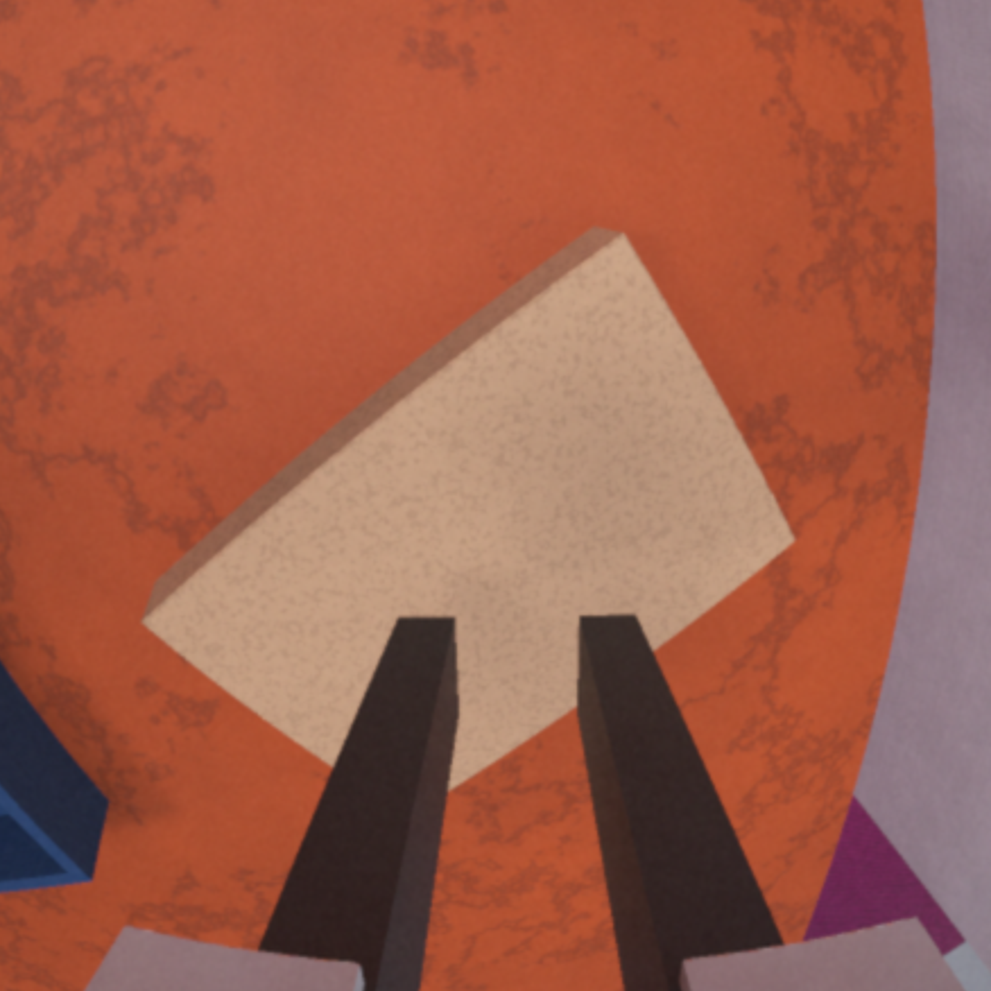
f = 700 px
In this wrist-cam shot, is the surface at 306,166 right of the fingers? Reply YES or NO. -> NO
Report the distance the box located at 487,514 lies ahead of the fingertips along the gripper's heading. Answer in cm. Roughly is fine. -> approx. 4 centimetres
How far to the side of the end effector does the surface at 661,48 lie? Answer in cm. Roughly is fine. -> right 4 centimetres
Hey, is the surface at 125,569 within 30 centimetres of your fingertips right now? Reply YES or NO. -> YES
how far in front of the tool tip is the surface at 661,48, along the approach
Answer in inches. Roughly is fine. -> approx. 2 inches
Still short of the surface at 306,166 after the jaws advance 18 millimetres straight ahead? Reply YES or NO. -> YES
